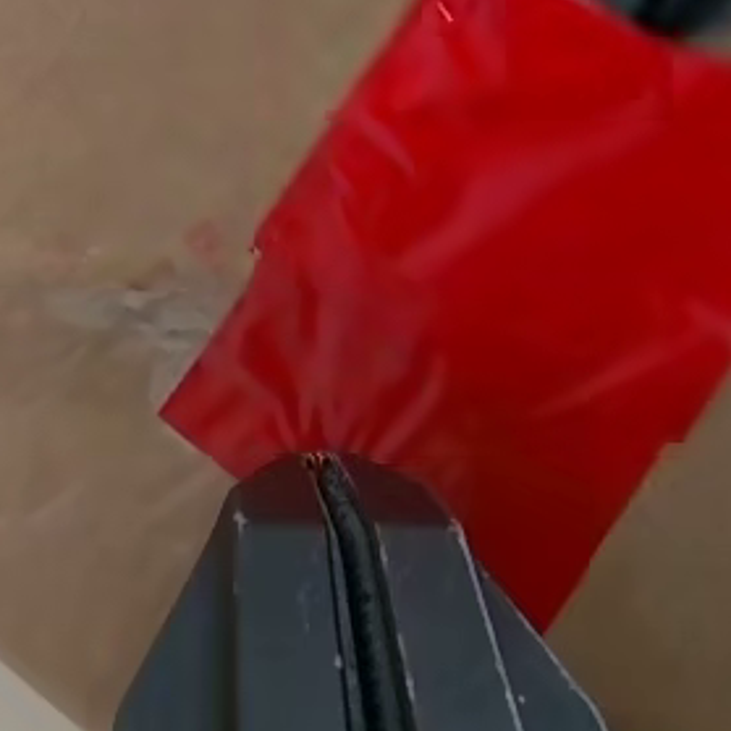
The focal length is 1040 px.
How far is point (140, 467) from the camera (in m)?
0.11
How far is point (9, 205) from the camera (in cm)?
11.4
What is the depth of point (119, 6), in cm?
11.8
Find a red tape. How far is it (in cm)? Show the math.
Position in the image: (530, 244)
Opposite edges: (309, 155), (708, 398)
Apparent size = √((708 − 309)² + (398 − 155)²) = 467 px
Real size ≈ 4.7 cm
Depth = focal length × real size ÷ apparent size = 1040 × 4.7 ÷ 467 = 10.5 cm
